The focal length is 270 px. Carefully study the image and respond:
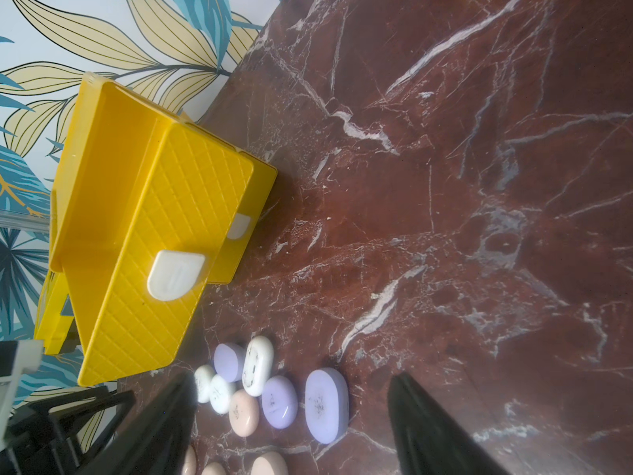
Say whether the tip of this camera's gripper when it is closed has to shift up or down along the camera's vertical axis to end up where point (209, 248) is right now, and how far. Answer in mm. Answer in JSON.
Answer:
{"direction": "up", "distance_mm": 42}

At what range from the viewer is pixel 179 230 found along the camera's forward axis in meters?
0.175

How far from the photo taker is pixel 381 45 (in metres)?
0.322

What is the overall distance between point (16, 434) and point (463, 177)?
463mm

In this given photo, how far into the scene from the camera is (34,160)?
57.6cm

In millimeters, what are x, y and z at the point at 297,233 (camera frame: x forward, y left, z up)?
(355, 27, 6)

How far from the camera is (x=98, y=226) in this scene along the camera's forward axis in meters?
0.278

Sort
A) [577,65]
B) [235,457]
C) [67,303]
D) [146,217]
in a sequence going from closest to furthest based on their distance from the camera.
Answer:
[146,217] → [577,65] → [235,457] → [67,303]

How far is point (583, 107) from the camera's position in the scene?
208 mm

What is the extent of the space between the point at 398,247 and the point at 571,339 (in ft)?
0.420

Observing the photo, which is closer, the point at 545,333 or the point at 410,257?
the point at 545,333

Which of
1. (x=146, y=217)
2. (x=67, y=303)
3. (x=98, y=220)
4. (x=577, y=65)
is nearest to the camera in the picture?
(x=146, y=217)

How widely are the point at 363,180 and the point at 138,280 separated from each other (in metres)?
0.237

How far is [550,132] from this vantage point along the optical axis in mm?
217

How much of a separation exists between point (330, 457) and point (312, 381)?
75 mm

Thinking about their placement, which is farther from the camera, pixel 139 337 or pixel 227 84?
pixel 227 84

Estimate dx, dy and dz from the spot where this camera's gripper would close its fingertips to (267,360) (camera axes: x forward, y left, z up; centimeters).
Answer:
(23.5, 5.3, -9.4)

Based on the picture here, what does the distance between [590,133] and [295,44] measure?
0.384m

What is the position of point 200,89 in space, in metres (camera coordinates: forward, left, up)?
(0.583, 0.266, 0.316)

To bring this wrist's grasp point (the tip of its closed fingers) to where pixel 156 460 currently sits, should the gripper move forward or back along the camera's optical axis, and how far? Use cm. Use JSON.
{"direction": "back", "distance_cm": 2.4}

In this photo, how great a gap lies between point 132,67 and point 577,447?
76.4 cm

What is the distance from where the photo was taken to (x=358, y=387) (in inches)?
10.71

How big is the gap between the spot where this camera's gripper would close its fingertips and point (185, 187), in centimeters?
13.1

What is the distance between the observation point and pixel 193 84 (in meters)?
0.569

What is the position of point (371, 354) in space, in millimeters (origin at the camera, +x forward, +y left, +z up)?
(269, -52, -106)

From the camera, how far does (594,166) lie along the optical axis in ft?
0.656
